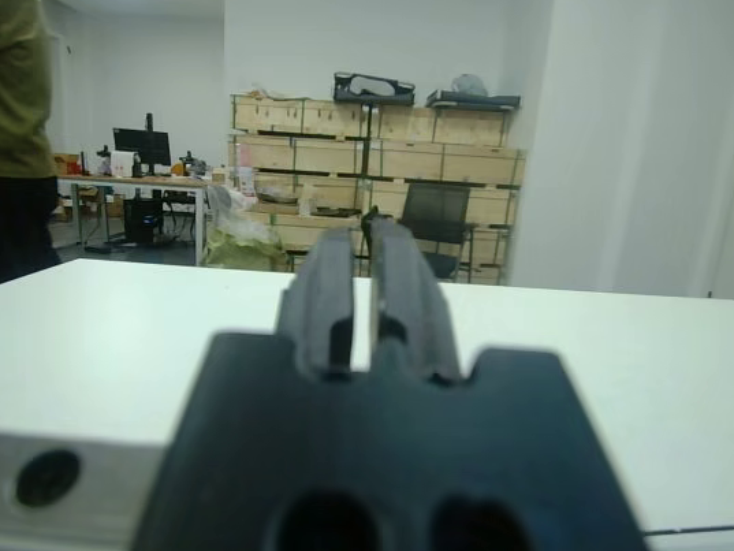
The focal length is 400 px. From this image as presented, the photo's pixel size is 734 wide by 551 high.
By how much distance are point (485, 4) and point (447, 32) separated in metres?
0.335

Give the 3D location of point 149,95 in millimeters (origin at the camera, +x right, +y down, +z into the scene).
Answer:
(-2332, -1938, 4244)

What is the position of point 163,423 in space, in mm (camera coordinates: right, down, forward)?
(-148, 108, 294)

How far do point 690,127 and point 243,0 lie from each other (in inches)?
129.01

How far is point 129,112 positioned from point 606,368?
202.41 inches

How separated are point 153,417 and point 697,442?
16.26 inches

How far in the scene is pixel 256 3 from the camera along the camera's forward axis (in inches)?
123.87

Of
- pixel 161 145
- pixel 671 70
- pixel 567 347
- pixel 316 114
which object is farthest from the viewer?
pixel 161 145

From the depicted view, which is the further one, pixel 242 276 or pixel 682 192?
pixel 682 192

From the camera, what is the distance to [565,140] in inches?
98.87

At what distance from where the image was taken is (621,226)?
254.4 cm

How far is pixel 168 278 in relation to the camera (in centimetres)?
63.9

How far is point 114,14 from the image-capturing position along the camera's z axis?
4.108m

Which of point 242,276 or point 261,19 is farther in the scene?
point 261,19

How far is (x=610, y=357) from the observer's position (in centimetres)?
46.3

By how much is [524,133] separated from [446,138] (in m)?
0.534

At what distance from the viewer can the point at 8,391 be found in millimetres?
317

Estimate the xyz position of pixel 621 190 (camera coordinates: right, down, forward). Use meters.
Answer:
(1.577, -0.527, 2.500)

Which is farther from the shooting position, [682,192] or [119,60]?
[119,60]

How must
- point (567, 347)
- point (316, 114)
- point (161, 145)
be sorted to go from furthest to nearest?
point (161, 145) > point (316, 114) > point (567, 347)

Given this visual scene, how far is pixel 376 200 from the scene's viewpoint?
2.956 metres

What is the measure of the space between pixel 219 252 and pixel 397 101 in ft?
5.433

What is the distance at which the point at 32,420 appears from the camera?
11.26 inches
